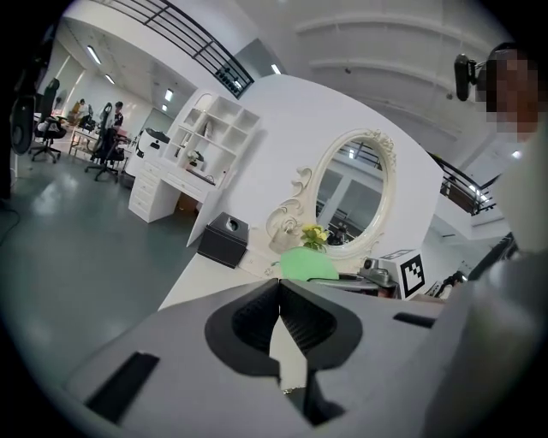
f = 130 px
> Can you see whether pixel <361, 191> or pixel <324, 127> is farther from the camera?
pixel <361, 191>
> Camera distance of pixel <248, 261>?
0.38 m
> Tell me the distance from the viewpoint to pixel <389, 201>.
0.59 m
